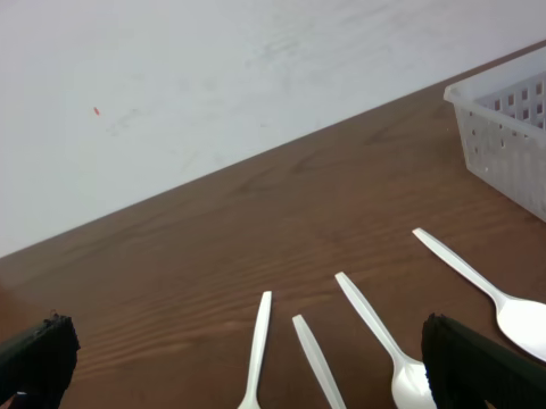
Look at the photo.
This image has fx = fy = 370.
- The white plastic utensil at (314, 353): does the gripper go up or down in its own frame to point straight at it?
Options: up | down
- down
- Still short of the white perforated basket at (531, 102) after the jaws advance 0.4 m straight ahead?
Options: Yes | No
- No
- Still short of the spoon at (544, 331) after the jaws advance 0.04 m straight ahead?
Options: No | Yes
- Yes
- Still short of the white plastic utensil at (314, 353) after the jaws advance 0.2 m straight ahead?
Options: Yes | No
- No
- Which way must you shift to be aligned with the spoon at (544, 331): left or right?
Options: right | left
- right
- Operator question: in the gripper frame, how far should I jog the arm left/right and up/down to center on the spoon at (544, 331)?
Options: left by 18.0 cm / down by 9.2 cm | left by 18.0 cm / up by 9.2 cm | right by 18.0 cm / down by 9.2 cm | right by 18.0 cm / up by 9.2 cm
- right by 18.0 cm / down by 9.2 cm
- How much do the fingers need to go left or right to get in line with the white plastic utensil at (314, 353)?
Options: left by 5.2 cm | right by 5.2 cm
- right by 5.2 cm
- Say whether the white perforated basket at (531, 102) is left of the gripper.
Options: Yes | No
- No
